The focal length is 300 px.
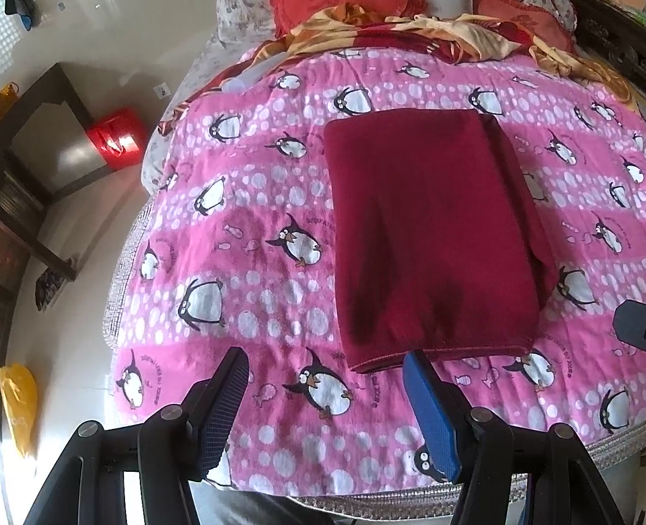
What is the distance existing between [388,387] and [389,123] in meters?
0.25

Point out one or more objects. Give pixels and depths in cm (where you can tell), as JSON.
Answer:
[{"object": "dark red garment", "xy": [432, 235], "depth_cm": 24.6}, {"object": "side table", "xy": [3, 130]}, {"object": "fleecy pink penguin blanket", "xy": [250, 255], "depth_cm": 28.6}, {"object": "floor", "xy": [97, 206], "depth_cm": 129.8}]

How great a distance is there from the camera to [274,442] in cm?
20.0

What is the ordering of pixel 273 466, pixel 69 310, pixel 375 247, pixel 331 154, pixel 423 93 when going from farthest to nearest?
1. pixel 69 310
2. pixel 423 93
3. pixel 331 154
4. pixel 375 247
5. pixel 273 466

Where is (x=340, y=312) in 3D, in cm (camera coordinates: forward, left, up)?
(22.3, -1.3, -3.7)

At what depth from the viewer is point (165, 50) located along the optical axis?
987mm

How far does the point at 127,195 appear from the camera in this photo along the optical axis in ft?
4.18

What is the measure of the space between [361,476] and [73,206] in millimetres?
2019

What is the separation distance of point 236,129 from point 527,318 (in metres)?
0.42

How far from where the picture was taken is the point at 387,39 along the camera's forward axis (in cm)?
40.5

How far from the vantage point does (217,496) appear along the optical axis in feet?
0.67

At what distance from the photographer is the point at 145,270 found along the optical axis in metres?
0.31

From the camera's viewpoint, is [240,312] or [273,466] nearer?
[273,466]

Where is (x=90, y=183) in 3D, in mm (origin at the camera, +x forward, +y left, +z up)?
(1429, 1432, 513)

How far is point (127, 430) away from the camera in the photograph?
0.07 m

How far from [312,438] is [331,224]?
201mm

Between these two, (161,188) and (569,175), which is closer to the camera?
(569,175)

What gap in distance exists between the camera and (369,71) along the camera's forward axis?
0.38 meters
